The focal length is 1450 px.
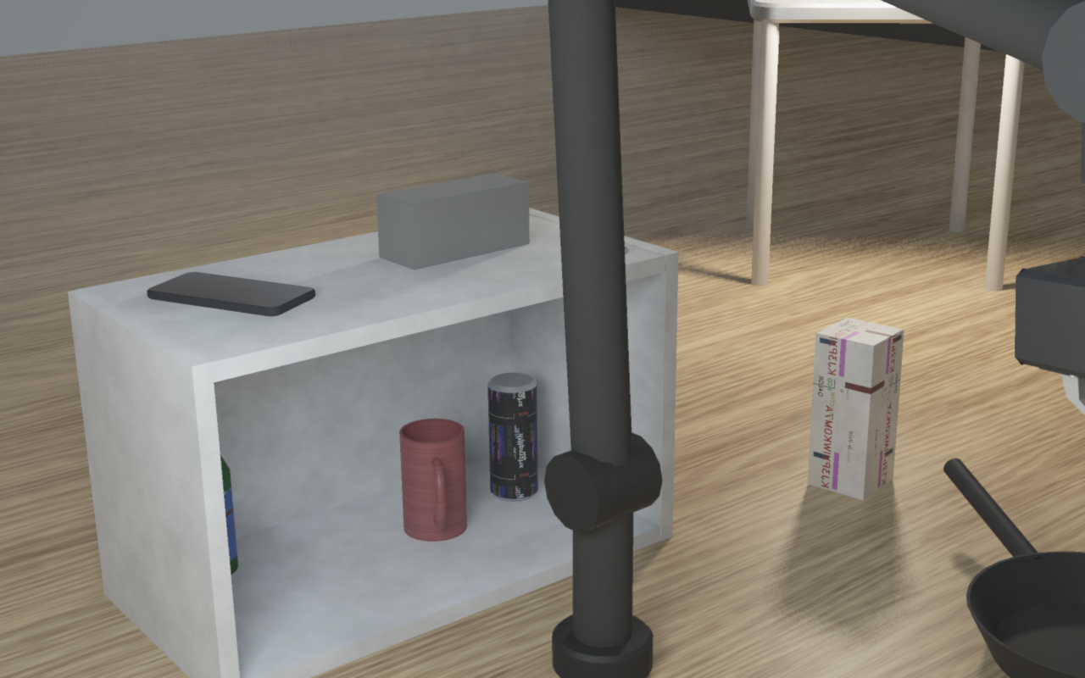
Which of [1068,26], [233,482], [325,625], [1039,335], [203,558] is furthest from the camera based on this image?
[233,482]

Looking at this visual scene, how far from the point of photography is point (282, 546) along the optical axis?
1.489 meters

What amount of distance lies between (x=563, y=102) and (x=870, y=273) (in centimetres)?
144.3

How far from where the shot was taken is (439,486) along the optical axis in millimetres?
1439

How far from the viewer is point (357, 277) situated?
136.5 centimetres

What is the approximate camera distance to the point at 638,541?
150.8 centimetres

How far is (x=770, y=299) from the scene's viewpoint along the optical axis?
2331mm

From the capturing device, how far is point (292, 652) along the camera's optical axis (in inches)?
50.89

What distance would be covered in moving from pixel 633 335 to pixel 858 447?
304mm

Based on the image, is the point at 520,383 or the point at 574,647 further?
the point at 520,383

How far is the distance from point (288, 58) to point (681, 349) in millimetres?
3276

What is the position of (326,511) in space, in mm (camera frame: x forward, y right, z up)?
(1565, -233, -187)

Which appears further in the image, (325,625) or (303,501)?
(303,501)

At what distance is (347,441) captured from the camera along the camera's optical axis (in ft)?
5.135

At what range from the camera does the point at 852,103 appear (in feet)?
13.322

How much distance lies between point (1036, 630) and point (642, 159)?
84.83 inches

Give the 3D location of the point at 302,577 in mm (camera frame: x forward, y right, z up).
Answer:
(1424, -237, -235)
